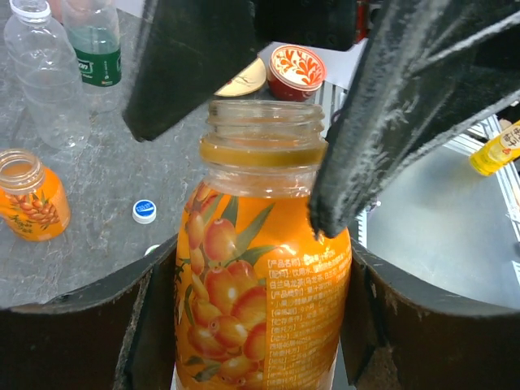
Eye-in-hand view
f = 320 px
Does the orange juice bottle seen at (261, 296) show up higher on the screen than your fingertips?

no

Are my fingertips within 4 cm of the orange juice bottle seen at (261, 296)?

no

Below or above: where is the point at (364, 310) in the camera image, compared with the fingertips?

below

